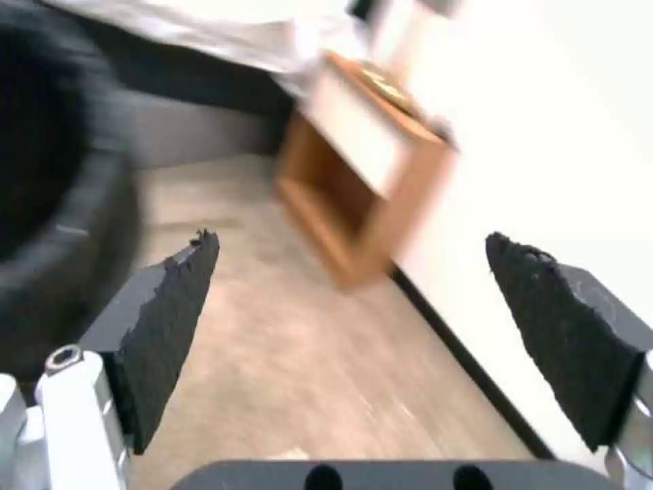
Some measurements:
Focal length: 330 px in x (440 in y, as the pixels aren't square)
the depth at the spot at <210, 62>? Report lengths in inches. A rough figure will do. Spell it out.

Thirty-five inches.

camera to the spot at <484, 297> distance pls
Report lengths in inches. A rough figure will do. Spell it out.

Forty-four inches.

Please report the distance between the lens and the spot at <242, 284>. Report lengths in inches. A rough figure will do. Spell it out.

Thirty-four inches.

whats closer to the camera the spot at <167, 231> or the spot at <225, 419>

The spot at <225, 419>.

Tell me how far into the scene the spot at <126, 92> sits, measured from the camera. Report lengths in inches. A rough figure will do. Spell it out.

Thirty-two inches.

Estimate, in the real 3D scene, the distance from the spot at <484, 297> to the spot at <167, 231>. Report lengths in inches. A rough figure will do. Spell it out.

Thirty-nine inches.

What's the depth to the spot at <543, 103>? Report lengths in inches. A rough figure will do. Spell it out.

Thirty-eight inches.

